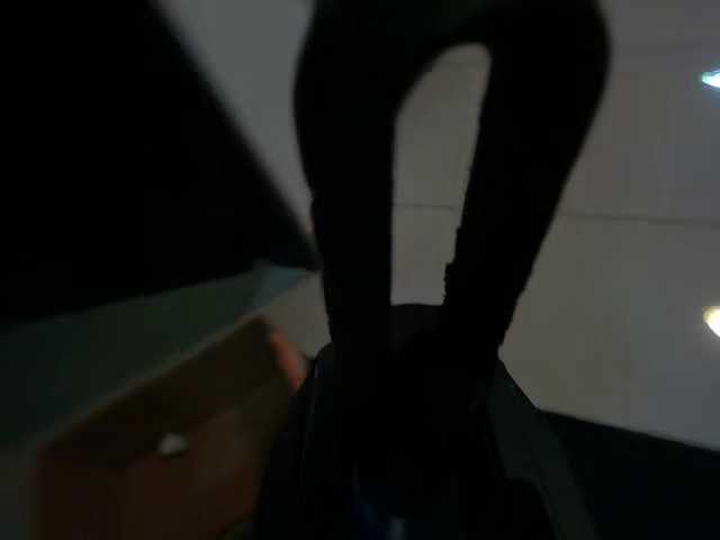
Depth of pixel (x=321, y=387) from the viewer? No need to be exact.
0.08 m

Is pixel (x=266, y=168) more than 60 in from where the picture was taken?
nope

